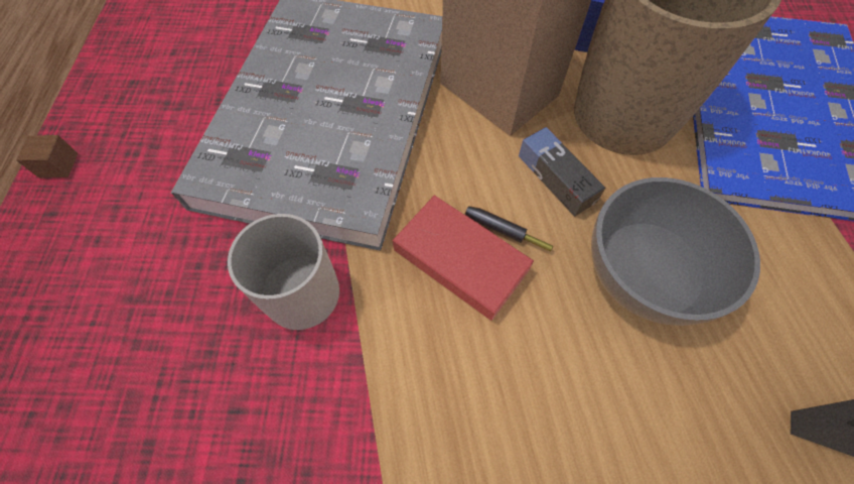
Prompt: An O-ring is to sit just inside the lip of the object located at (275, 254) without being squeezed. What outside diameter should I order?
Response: About 0.042 metres

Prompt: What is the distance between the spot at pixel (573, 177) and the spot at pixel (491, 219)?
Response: About 0.056 metres

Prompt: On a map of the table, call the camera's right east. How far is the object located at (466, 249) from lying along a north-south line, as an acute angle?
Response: About 51 degrees

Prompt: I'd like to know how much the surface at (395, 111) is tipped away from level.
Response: About 0 degrees

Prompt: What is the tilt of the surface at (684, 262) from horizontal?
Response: About 0 degrees

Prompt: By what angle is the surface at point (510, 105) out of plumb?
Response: About 0 degrees

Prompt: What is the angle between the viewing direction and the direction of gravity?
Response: About 27 degrees

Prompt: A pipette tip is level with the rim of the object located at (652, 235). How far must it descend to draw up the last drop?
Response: About 0.031 metres

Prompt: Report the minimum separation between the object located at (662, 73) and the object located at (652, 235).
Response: About 0.038 metres

